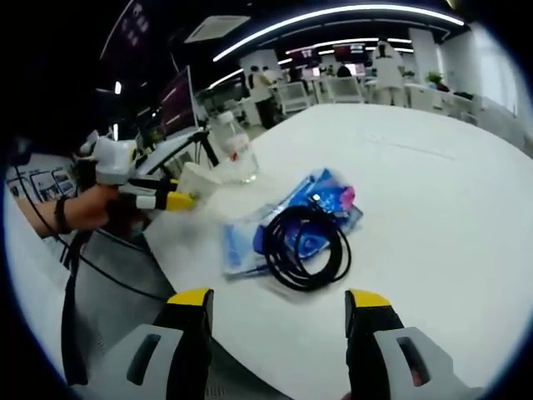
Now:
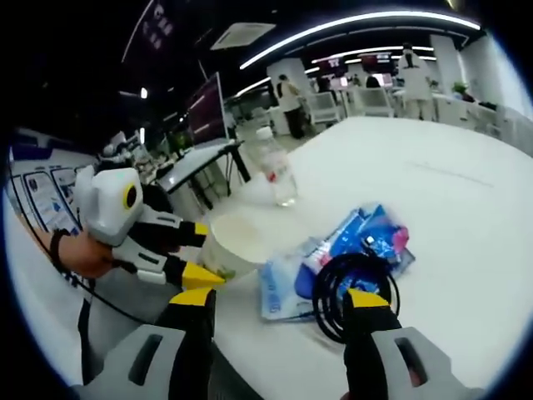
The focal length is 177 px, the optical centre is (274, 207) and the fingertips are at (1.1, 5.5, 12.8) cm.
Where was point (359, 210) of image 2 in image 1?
[310, 177]
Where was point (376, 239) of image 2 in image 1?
[324, 198]
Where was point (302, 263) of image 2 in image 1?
[259, 225]
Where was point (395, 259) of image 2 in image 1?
[342, 214]
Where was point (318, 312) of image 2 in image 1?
[272, 264]
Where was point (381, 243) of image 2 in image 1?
[329, 202]
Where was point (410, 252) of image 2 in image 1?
[358, 209]
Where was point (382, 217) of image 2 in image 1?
[330, 180]
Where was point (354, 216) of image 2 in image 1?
[306, 182]
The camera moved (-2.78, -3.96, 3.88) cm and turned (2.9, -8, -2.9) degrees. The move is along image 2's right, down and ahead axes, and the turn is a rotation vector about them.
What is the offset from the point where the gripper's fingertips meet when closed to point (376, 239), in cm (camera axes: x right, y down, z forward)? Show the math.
In image 1: (324, 198)
Lens distortion: too large to triangulate
Estimated depth ≈ 20.8 cm
Right of the camera ≈ 13.9 cm
Down from the camera ≈ 4.3 cm
From the fingertips = (right, down, depth) − fingertips = (13.9, 4.3, 20.8) − (1.1, 5.5, 12.8) = (12.8, -1.2, 8.0) cm
Between the fingers? no
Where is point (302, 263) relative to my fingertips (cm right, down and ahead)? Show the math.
In image 1: (259, 225)
Lens distortion: too large to triangulate
Estimated depth ≈ 25.2 cm
Right of the camera ≈ 4.3 cm
Down from the camera ≈ 8.4 cm
From the fingertips = (right, down, depth) − fingertips = (4.3, 8.4, 25.2) − (1.1, 5.5, 12.8) = (3.2, 2.9, 12.4) cm
Between the fingers? no
